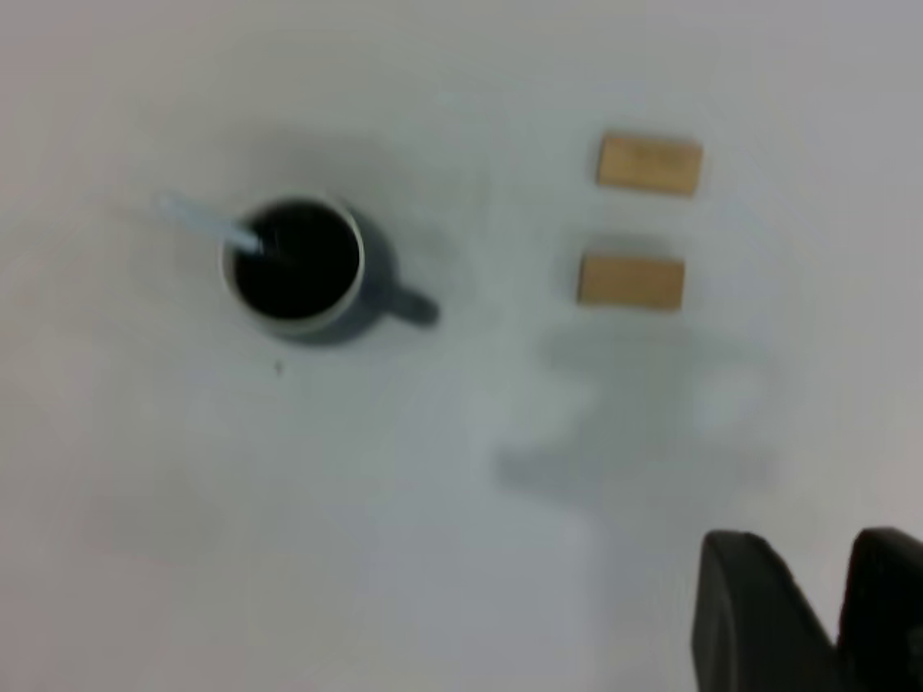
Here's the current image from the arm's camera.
to get centred horizontally in the frame, the block located at (636,281) needs to go left.
In the photo, the cup appears, relative to the block located at (636,281), more to the left.
